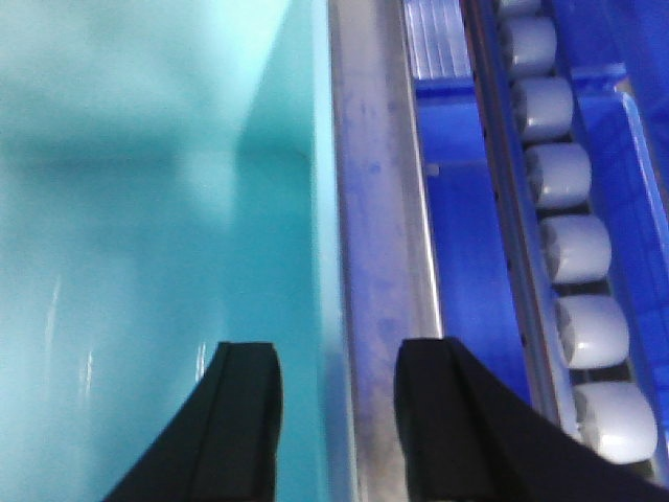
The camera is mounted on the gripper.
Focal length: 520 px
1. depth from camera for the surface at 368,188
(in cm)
21.0 centimeters
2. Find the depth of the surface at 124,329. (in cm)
21.8 centimeters
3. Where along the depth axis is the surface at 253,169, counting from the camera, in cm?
23.9 centimeters
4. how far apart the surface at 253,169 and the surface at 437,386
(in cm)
15.9 centimeters
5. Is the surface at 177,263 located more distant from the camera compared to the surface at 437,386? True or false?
true
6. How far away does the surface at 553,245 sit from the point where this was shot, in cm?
22.6 centimeters
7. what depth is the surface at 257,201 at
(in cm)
23.5 centimeters
